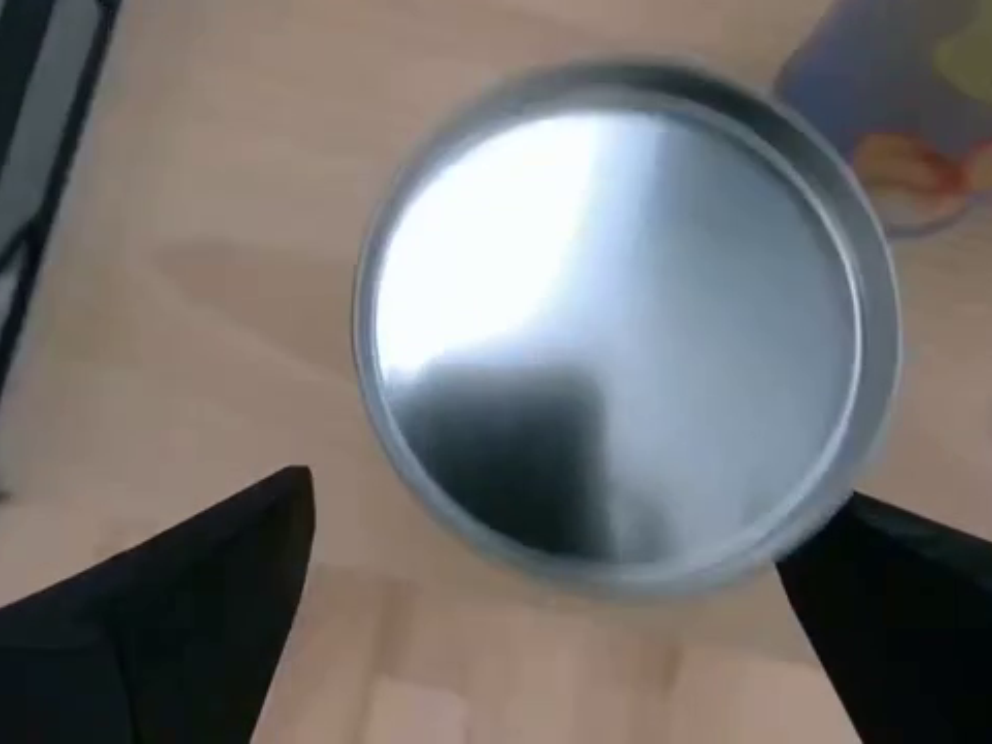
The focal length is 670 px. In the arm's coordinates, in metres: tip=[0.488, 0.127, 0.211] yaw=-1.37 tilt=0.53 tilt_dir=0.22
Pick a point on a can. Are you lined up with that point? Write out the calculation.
Can: at (625, 300)
Going straight down, the gripper lands at: (549, 491)
Offset right in the image: about 0.007 m
Offset up in the image: about 0.024 m
Image right, in the arm's axes = (cos(yaw), sin(yaw)) = (cos(-1.37), sin(-1.37)) = (0.199, -0.980)
Image up, in the arm's axes = (-sin(yaw), cos(yaw)) = (0.980, 0.199)
Move = offset right * image right + offset up * image up = 0.007 * (0.199, -0.980) + 0.024 * (0.980, 0.199) = (0.025, -0.002) m
Goal = tip + move = (0.488, 0.127) + (0.025, -0.002) = (0.513, 0.125) m
Length of the move = sqrt(0.025^2 + (-0.002)^2) = 0.025 m
Lined up (within 0.02 m)? 0.025 >= 0.02, so no
